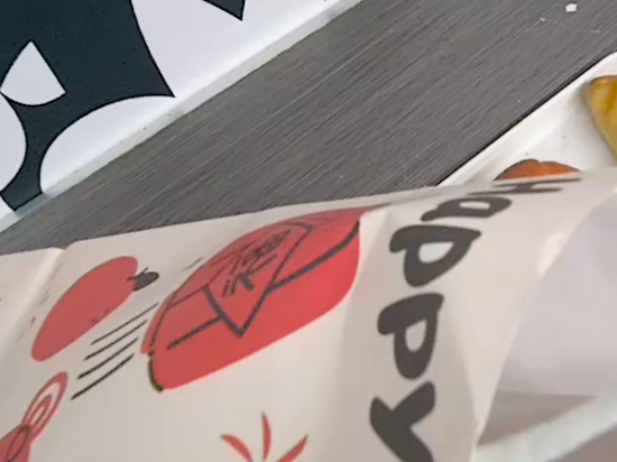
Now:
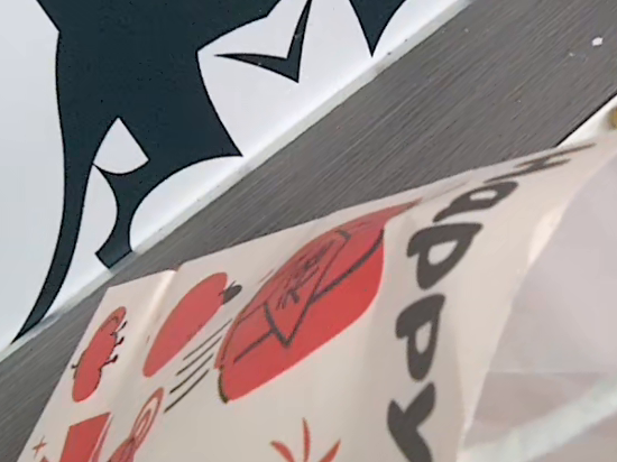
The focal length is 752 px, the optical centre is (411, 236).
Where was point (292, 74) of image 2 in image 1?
[235, 10]
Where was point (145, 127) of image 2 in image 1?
[62, 54]
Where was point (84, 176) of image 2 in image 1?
out of view
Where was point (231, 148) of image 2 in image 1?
[162, 87]
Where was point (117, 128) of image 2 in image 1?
[29, 52]
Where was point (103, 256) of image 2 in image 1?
[8, 196]
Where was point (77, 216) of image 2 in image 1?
out of view
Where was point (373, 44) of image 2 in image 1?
out of view
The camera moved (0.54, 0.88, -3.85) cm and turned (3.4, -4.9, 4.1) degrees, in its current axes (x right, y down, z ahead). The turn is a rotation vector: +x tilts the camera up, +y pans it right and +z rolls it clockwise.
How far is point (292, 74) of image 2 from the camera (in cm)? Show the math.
Match in image 1: (235, 10)
Lens distortion: small, but non-square pixels can throw off triangulation
Estimated depth: about 54.1 cm
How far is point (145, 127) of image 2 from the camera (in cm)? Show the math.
Match in image 1: (62, 54)
Lens distortion: small, but non-square pixels can throw off triangulation
Estimated depth: about 49.4 cm
